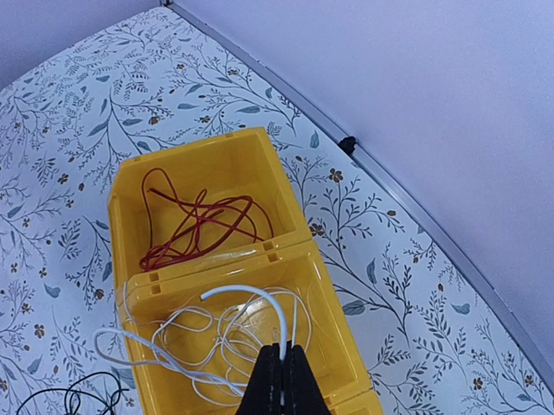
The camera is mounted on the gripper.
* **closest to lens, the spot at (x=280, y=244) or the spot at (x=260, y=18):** spot at (x=280, y=244)
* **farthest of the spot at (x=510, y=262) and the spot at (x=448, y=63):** spot at (x=510, y=262)
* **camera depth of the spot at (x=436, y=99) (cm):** 25.6
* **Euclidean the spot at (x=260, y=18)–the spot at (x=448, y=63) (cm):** 30.6
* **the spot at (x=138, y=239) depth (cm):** 27.1
